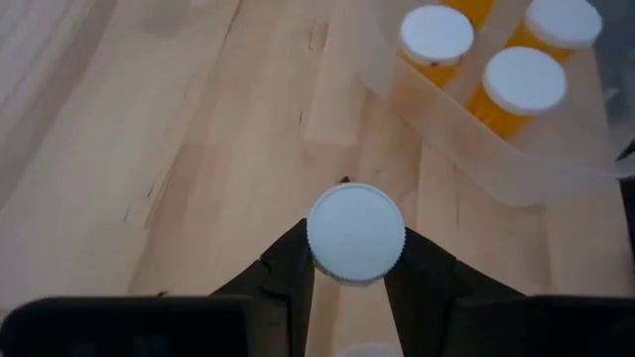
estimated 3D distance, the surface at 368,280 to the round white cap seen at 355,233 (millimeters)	13
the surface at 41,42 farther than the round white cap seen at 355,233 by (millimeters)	205
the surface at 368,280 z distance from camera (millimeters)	86
